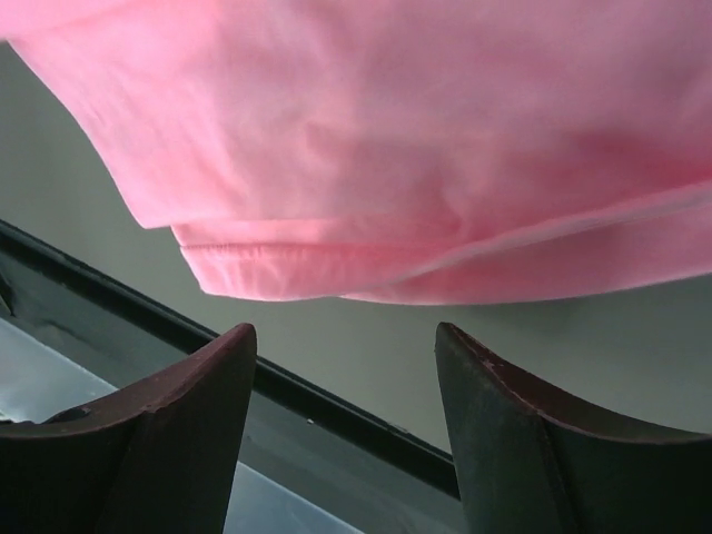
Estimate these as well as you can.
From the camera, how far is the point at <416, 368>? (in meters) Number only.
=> 0.193
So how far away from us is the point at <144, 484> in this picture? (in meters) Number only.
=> 0.068
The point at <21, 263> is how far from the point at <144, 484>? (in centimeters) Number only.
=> 32.4
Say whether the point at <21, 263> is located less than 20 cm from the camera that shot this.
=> no
